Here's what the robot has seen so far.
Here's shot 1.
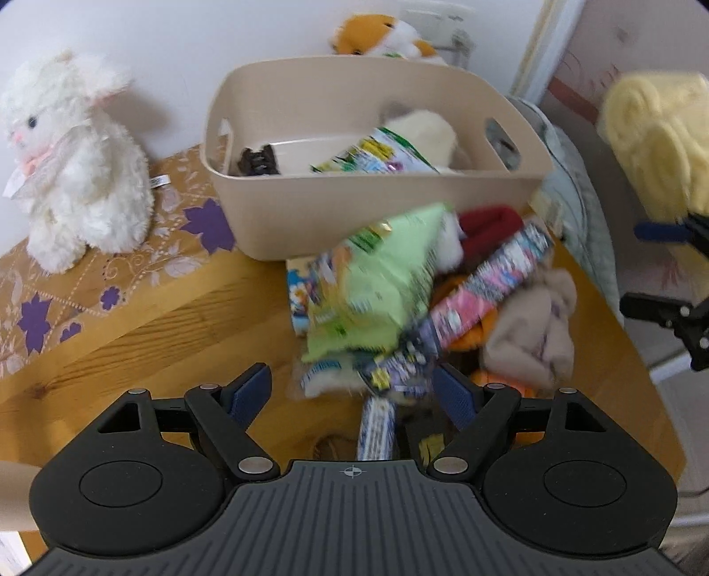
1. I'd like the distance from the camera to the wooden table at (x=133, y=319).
Roughly 26.0 cm.
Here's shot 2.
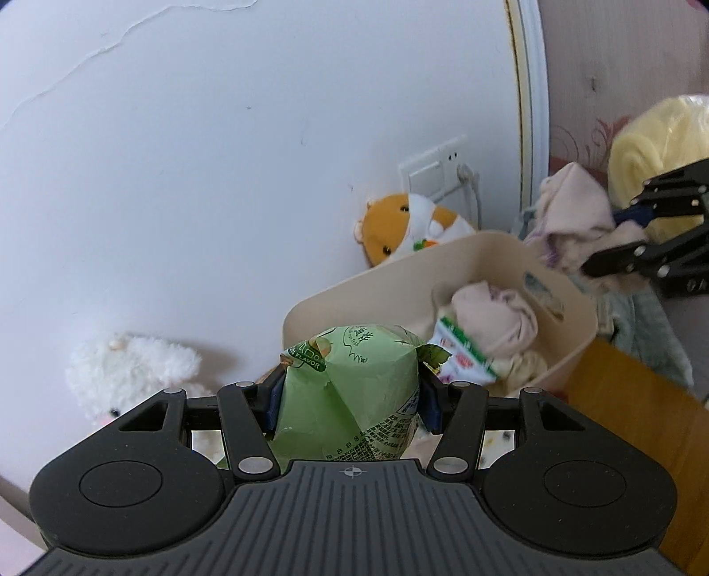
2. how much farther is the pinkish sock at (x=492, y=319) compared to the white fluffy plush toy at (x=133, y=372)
Roughly 7.8 cm.
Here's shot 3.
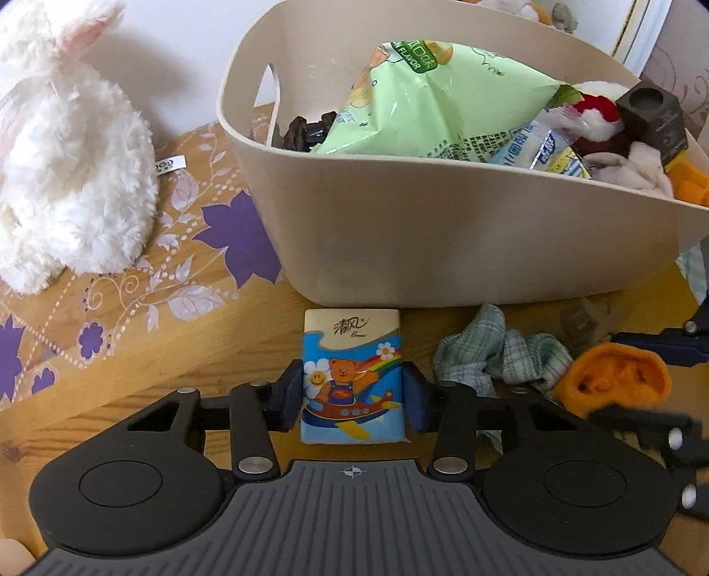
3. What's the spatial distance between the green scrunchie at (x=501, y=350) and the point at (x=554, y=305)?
Roughly 6.7 cm.
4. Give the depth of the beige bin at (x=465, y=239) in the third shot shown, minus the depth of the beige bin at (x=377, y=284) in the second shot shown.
-28.3 cm.
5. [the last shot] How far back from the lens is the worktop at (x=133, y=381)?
Roughly 16.1 cm.
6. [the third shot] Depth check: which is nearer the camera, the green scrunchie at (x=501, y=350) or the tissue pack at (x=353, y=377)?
The tissue pack.
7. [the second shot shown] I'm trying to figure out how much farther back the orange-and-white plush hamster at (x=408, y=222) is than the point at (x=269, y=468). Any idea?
Roughly 34.2 cm.
